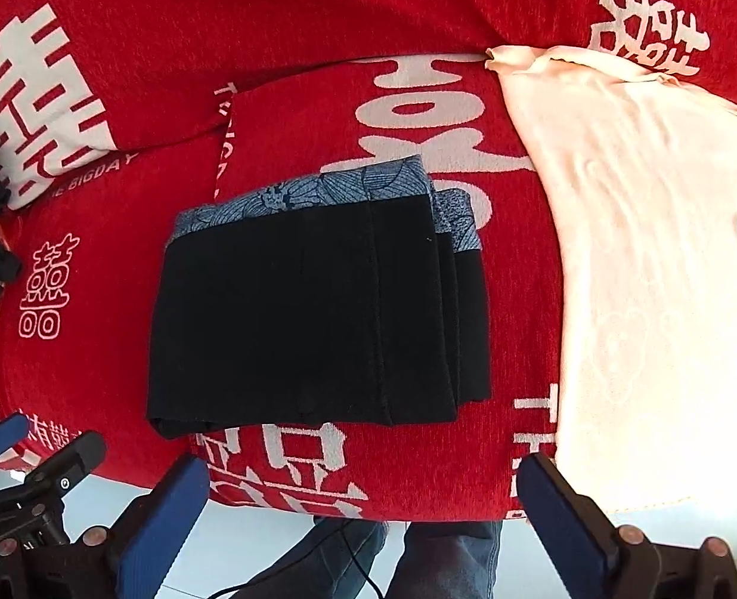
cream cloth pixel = 669,278
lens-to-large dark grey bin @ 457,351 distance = No large dark grey bin visible
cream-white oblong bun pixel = Not in this picture
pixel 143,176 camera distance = 0.44 metres
